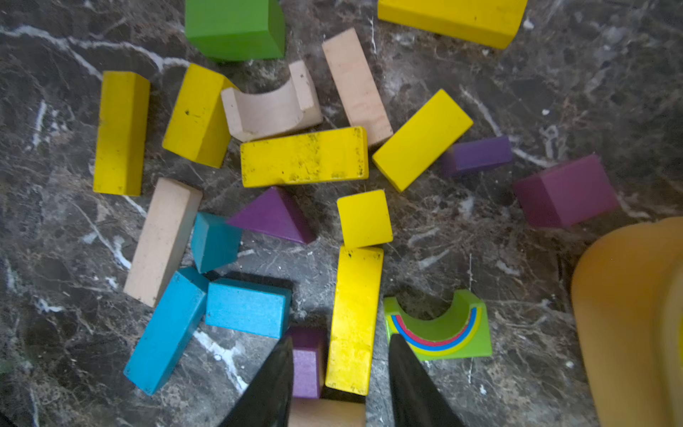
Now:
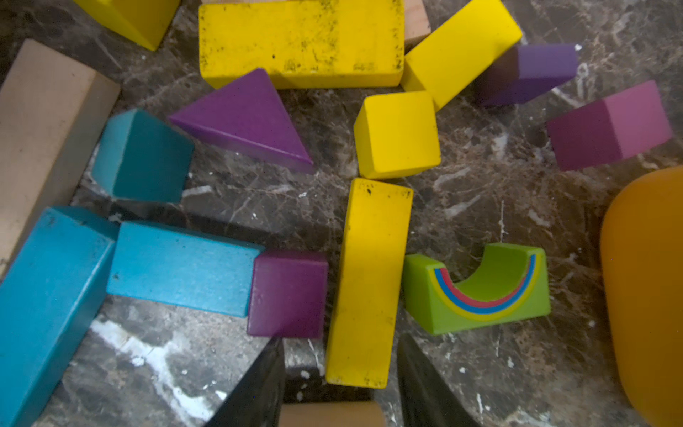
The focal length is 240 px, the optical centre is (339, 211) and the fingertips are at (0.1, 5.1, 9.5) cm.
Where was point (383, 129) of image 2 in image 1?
[350, 219]
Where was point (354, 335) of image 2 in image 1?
[343, 356]
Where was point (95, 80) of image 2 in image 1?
[190, 195]
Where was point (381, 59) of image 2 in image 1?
[349, 169]
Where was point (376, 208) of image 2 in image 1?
[356, 267]
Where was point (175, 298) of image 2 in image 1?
[240, 327]
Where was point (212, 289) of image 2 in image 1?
[259, 321]
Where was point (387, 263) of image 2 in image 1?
[364, 306]
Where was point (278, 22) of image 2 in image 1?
[284, 151]
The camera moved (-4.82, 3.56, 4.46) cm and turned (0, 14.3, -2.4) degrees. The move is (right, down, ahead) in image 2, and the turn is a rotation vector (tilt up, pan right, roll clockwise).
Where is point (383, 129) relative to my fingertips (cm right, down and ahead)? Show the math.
In image 1: (350, 219)
Lens distortion: small
With the camera's turn undone = (350, 219) rotated by (0, -14.3, 2.4) degrees = (289, 218)
Parallax in x = 289 - 383 = -94 px
Pixels from centre = 289 - 339 = -50 px
Depth = (focal length * move right - pixels from centre * move ahead) / parallax = (240 * (-4.82) - (-50) * 4.46) / (-94) = (-1156.8 - (-223)) / (-94) = -933.8 / (-94) = 9.9 cm
Right of the camera: about 1.8 cm
Down from the camera: about -3.2 cm
From the fingertips = (right, down, depth) - fingertips = (1.8, -3.2, 9.9) - (0.1, 5.1, 9.5) = (1.7, -8.3, 0.4) cm
Between the fingers? no
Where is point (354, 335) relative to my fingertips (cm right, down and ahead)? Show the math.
In image 1: (343, 356)
Lens distortion: small
With the camera's turn undone = (343, 356) rotated by (0, -14.3, 2.4) degrees = (276, 359)
Parallax in x = 276 - 354 = -78 px
Pixels from centre = 276 - 339 = -63 px
Depth = (focal length * move right - pixels from centre * move ahead) / parallax = (240 * (-4.82) - (-63) * 4.46) / (-78) = (-1156.8 - (-280.98)) / (-78) = -875.82 / (-78) = 11.2 cm
Right of the camera: about 0.7 cm
Down from the camera: about 5.5 cm
From the fingertips = (right, down, depth) - fingertips = (0.7, 5.5, 11.2) - (0.1, 5.1, 9.5) = (0.6, 0.4, 1.7) cm
Between the fingers? maybe
